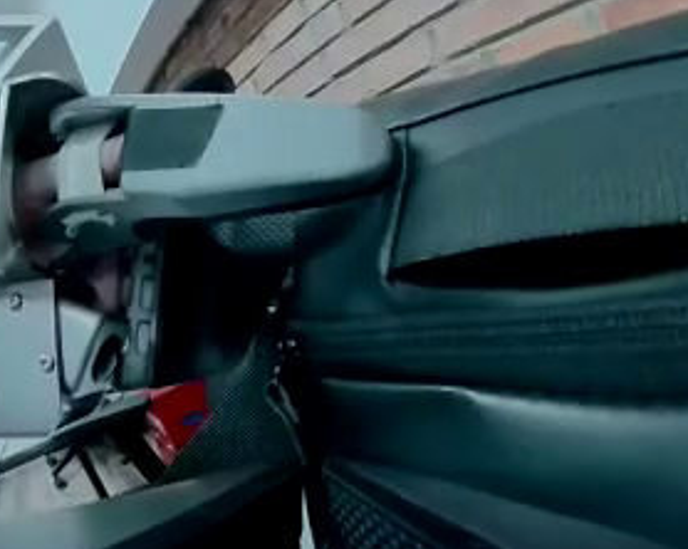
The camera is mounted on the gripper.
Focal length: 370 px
Q1. Which of the spot at pixel (152, 161) and the spot at pixel (300, 43) is the camera farther from?
A1. spot at pixel (300, 43)

Q2. How far is the spot at pixel (337, 154) to the spot at pixel (199, 144)? (Unit: m) Leave out the unit.
A2. 0.042

Q3. How far does the camera sit from the spot at pixel (246, 199)? (Unit: m) Leave out the unit.
A3. 0.108

Q4. How much more remote from the camera is the spot at pixel (441, 18) than the spot at pixel (337, 154)? (Unit: m) Leave out the unit.
A4. 0.321

Q5. Kindly provide the distance between the spot at pixel (449, 63) and the spot at pixel (152, 161). (Unit: m) Leave out the unit.
A5. 0.464

